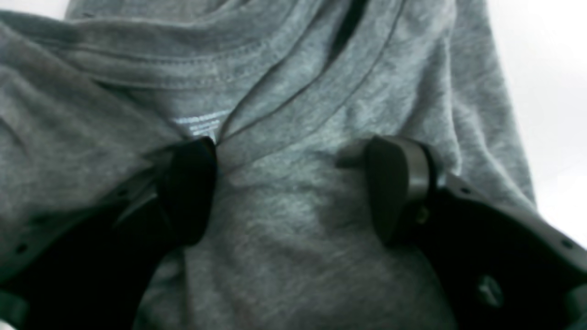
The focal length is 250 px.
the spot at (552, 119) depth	11 centimeters
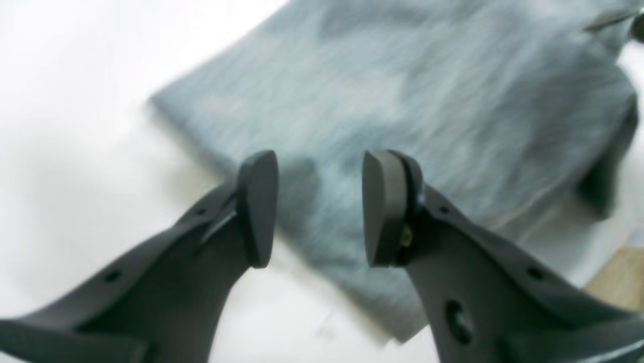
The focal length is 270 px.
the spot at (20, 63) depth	18 centimeters
